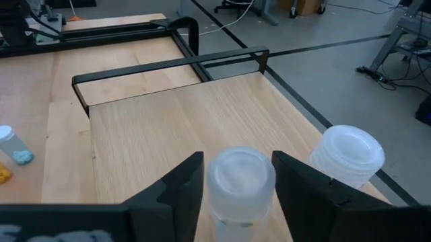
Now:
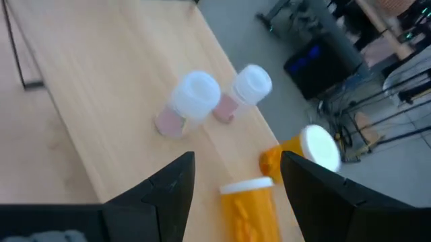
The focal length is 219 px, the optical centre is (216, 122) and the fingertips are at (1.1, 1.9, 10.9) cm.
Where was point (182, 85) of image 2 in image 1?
[211, 175]
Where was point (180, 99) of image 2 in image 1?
[215, 201]
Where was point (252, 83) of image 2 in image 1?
[342, 154]
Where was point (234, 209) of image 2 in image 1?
out of view
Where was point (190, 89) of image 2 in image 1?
[222, 179]
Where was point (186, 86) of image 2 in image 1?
[216, 175]
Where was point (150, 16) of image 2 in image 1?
[210, 96]
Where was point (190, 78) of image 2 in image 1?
[220, 163]
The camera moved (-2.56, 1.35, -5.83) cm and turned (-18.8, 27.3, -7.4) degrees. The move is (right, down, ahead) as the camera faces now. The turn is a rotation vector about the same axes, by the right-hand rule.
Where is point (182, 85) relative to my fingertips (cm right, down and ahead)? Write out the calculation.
In image 1: (211, 175)
Lens distortion: small
Without the rotation = (211, 175) rotated by (18.8, -27.3, 7.4) degrees = (94, 94)
Disparity in x = 94 - 182 = -88 px
Pixels from centre = 94 - 216 = -122 px
Depth = (focal length * move right - pixels from centre * move ahead) / disparity = (219 * (-2.56) - (-122) * (-5.83)) / (-88) = (-560.64 - 711.26) / (-88) = -1271.9 / (-88) = 14.5 cm
Right of the camera = (x - centre x) * depth / focal length = (182 - 216) * 14.5 / 219 = -2.3 cm
Down from the camera = (y - centre y) * depth / focal length = (85 - 122) * 14.5 / 219 = -2.4 cm
Offset = (right, down, depth) - fingertips = (-2.3, -2.4, 14.5) - (1.1, 1.9, 10.9) = (-3.4, -4.3, 3.6) cm
Between the fingers? no
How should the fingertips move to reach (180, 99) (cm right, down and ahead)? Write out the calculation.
In image 1: (215, 201)
Lens distortion: small
Without the rotation = (215, 201) rotated by (18.8, -27.3, 7.4) degrees = (98, 122)
Disparity in x = 98 - 180 = -82 px
Pixels from centre = 98 - 216 = -118 px
Depth = (focal length * move right - pixels from centre * move ahead) / disparity = (219 * (-2.56) - (-118) * (-5.83)) / (-82) = (-560.64 - 687.94) / (-82) = -1248.58 / (-82) = 15.2 cm
Right of the camera = (x - centre x) * depth / focal length = (180 - 216) * 15.2 / 219 = -2.5 cm
Down from the camera = (y - centre y) * depth / focal length = (99 - 122) * 15.2 / 219 = -1.6 cm
Offset = (right, down, depth) - fingertips = (-2.5, -1.6, 15.2) - (1.1, 1.9, 10.9) = (-3.6, -3.5, 4.3) cm
Between the fingers? no
